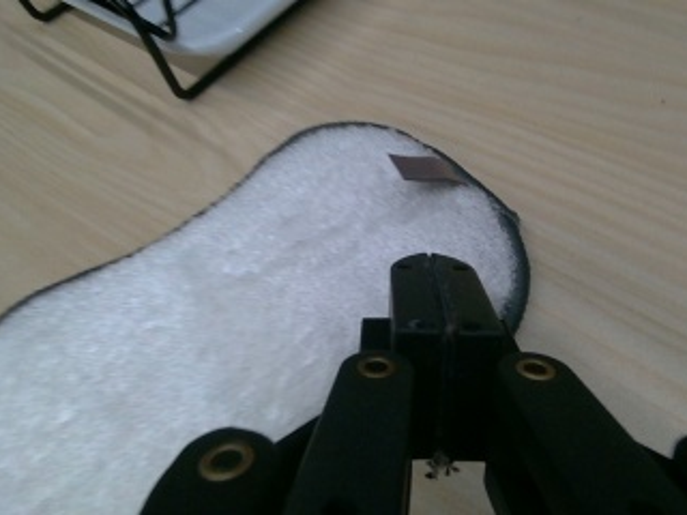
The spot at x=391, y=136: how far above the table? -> Its height is 0.000 m.
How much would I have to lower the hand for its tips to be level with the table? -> The drop is 0.031 m.
